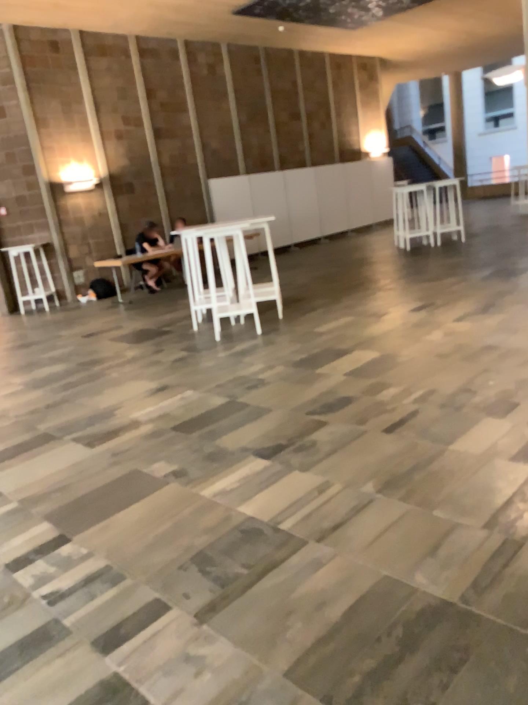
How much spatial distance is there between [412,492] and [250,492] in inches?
31.3

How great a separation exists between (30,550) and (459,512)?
6.41 ft

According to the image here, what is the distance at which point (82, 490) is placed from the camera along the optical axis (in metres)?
3.22

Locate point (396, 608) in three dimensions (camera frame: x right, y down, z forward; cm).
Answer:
(46, 91, 201)

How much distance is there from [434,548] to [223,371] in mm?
2866

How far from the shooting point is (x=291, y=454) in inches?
129

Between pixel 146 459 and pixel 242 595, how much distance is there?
1469 mm

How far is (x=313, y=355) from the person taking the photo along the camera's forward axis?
16.4 ft

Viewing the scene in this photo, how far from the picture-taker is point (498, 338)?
4707 millimetres

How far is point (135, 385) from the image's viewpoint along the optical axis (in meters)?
4.89

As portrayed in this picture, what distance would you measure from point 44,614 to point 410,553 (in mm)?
1444

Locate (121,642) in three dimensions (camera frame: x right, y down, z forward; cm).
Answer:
(-50, 105, 205)

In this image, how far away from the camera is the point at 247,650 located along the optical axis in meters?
1.93

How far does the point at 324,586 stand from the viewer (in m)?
2.17

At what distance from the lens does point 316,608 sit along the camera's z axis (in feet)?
6.77

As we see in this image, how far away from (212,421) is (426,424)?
4.61 ft

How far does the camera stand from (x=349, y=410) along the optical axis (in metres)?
3.79

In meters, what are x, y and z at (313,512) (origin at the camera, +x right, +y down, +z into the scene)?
(0.23, 0.77, 2.67)

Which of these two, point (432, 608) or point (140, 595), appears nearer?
point (432, 608)
